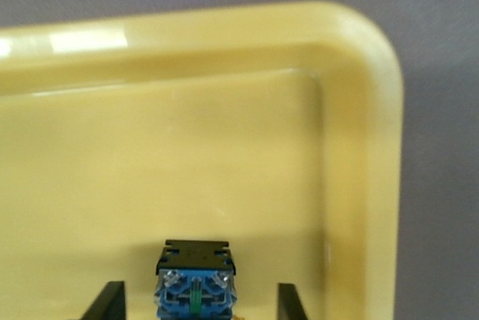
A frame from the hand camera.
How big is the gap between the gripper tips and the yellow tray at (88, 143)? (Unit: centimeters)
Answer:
9 centimeters
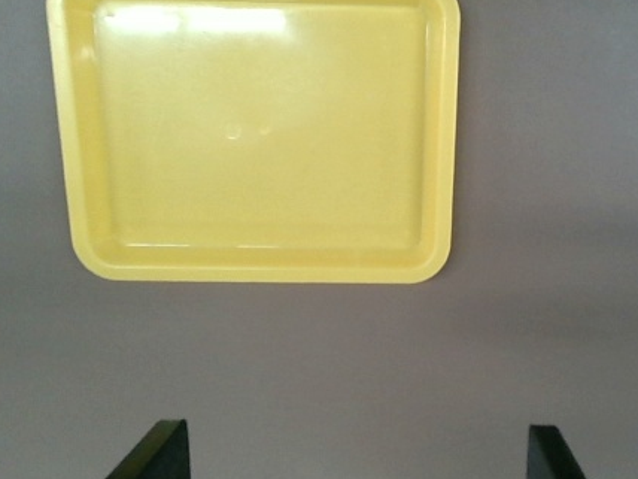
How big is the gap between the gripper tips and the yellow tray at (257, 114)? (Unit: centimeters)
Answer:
40 centimeters
